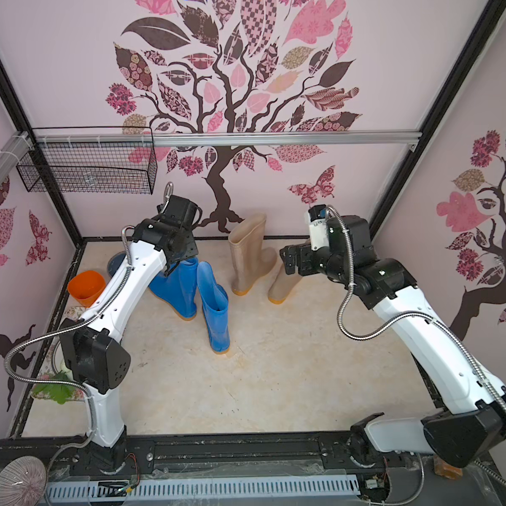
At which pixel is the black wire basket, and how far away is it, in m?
(66, 159), 0.966 m
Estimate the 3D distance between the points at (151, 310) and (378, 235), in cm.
93.8
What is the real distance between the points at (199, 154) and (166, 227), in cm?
52.7
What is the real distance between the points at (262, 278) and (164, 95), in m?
0.65
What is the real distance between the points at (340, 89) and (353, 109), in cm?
8.1
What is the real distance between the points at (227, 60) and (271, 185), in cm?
43.3
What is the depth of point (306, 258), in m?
0.66
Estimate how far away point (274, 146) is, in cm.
99.4
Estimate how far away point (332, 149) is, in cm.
100.8
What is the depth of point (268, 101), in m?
0.88
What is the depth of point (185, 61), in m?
0.80
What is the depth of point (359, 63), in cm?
80.6
